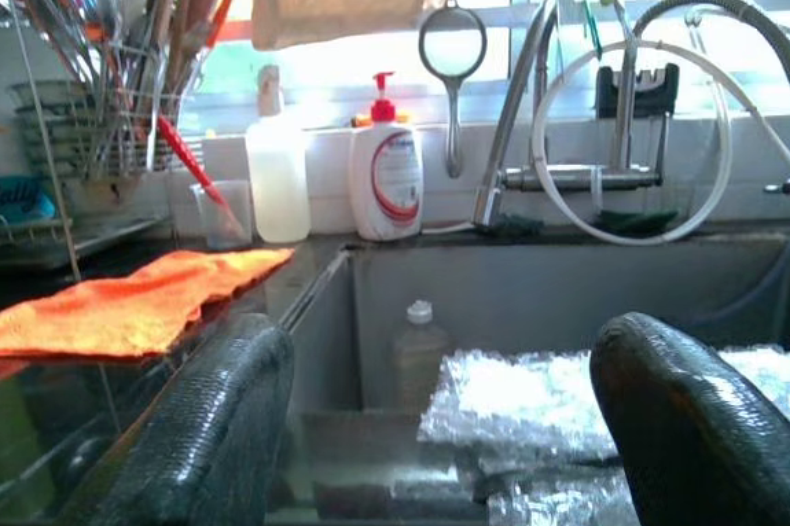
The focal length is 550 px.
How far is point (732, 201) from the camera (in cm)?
65.9
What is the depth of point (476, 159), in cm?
67.4
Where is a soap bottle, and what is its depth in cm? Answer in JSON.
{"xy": [386, 154], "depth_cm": 62.3}
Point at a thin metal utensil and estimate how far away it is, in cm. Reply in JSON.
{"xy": [451, 32], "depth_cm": 63.8}
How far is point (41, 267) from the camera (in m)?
0.53
